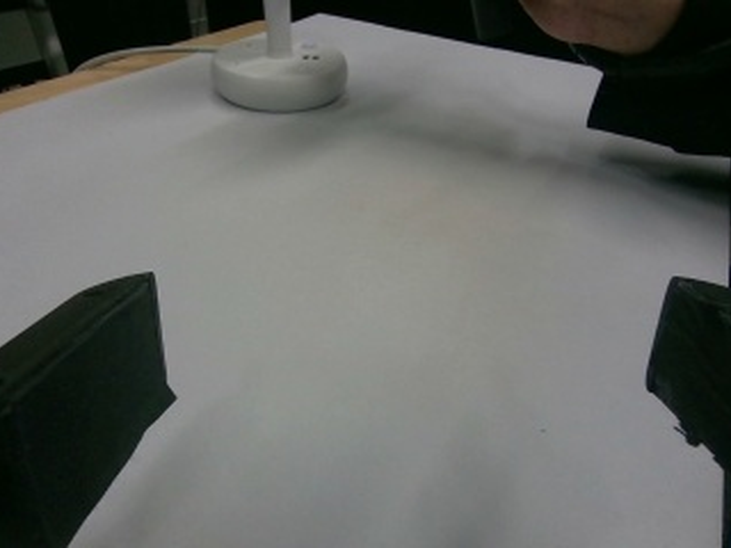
(1) Report the point-to-point distance between the spot at (151, 261) and the spot at (76, 444). Use centimetres.
Solution: About 20.1 centimeters.
(2) Which has the lower depth value, the spot at (78, 341) or the spot at (183, 160)?
Solution: The spot at (78, 341).
(3) camera to the spot at (151, 261) distance pls
Use centimetres.
Solution: About 25.5 centimeters.
(4) how far between the spot at (14, 23) and the spot at (403, 489)
Use centimetres.
Solution: About 195.9 centimeters.
(5) Okay, the spot at (403, 489) versus the spot at (14, 23): which one's closer to the camera?
Solution: The spot at (403, 489).
(6) Is the spot at (364, 478) in excess of 9.2 centimeters from the lens?
Solution: Yep.
(7) What depth would a depth sensor at the camera report for the spot at (76, 444)? Use centimetres.
Solution: About 6.9 centimeters.
